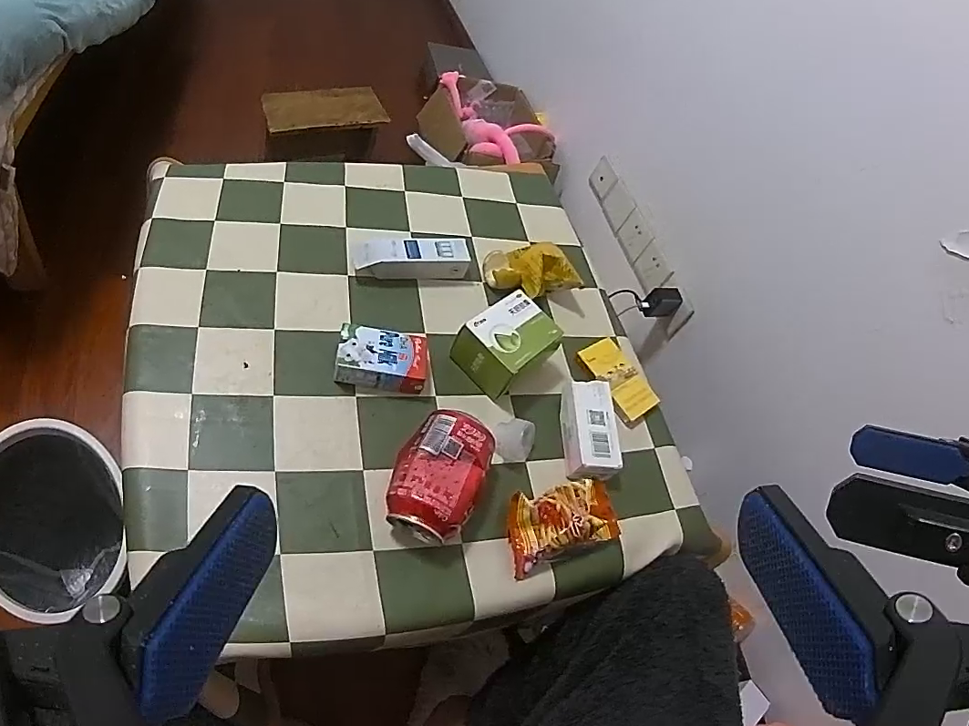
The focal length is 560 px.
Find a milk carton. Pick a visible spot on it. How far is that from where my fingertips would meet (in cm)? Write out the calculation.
Where the fingertips would meet: at (507, 472), depth ≈ 13.1 cm
Milk carton: at (381, 358), depth ≈ 51.3 cm
Ahead = object depth − fingertip depth = 51.3 − 13.1 = 38.2 cm
Right of the fingertips ≈ -11.8 cm
Down from the fingertips ≈ -0.5 cm
Distance = √(ahead² + right² + down²) = √(38.2² + (-11.8)² + (-0.5)²) = 40.0 cm
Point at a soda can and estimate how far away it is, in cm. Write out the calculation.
Position in the image: (440, 476)
Edges: (398, 454), (480, 491)
Size in the image = √((480 − 398)² + (491 − 454)²) = 90 px
Physical size ≈ 7.6 cm
Distance from the camera = focal length × physical size / size in the image = 560 × 7.6 / 90 = 47.3 cm
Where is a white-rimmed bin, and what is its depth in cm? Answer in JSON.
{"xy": [44, 522], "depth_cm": 56.6}
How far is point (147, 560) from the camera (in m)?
0.357
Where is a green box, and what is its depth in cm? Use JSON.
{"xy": [504, 340], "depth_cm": 54.2}
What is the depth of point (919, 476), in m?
0.190
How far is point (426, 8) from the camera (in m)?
2.109
